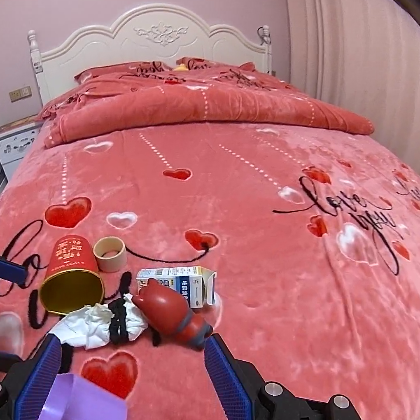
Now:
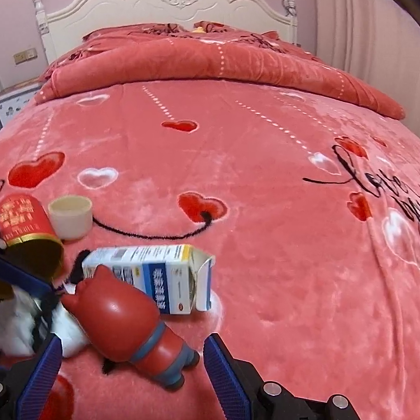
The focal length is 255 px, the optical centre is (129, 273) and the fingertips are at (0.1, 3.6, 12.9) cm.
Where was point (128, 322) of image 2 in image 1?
[173, 309]
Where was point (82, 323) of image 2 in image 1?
[145, 313]
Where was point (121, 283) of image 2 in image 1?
[165, 287]
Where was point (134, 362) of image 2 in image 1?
[176, 334]
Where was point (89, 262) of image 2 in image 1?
[140, 277]
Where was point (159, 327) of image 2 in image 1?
[189, 312]
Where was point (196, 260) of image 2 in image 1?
[205, 274]
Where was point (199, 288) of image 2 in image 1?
[208, 291]
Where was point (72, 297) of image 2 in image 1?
[138, 298]
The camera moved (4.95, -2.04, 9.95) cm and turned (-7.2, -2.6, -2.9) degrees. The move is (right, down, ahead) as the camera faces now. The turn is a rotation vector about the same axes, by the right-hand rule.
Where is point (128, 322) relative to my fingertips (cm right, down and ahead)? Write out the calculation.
Match in image 1: (173, 309)
Lens distortion: small
With the camera's turn undone = (173, 309) rotated by (7.2, 2.6, 2.9) degrees = (183, 279)
Disparity in x = 183 - 128 = 55 px
Pixels from centre = 183 - 129 = 54 px
Depth = (focal length * move right - pixels from centre * move ahead) / disparity = (255 * 4.95 - 54 * 9.95) / 55 = (1262.25 - 537.3) / 55 = 724.95 / 55 = 13.2 cm
Right of the camera = (x - centre x) * depth / focal length = (128 - 129) * 13.2 / 255 = -0.1 cm
Down from the camera = (y - centre y) * depth / focal length = (322 - 273) * 13.2 / 255 = 2.5 cm
Offset = (right, down, depth) - fingertips = (-0.1, 2.5, 13.2) - (0.1, 3.6, 12.9) = (-0.2, -1.1, 0.3) cm
Between the fingers? maybe
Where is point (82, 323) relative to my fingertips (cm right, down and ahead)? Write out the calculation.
Match in image 1: (145, 313)
Lens distortion: small
With the camera's turn undone = (145, 313) rotated by (7.2, 2.6, 2.9) degrees = (155, 282)
Disparity in x = 155 - 82 = 73 px
Pixels from centre = 155 - 129 = 26 px
Depth = (focal length * move right - pixels from centre * move ahead) / disparity = (255 * 4.95 - 26 * 9.95) / 73 = (1262.25 - 258.7) / 73 = 1003.55 / 73 = 13.7 cm
Right of the camera = (x - centre x) * depth / focal length = (82 - 129) * 13.7 / 255 = -2.5 cm
Down from the camera = (y - centre y) * depth / focal length = (323 - 273) * 13.7 / 255 = 2.7 cm
Offset = (right, down, depth) - fingertips = (-2.5, 2.7, 13.7) - (0.1, 3.6, 12.9) = (-2.6, -0.9, 0.8) cm
Between the fingers? maybe
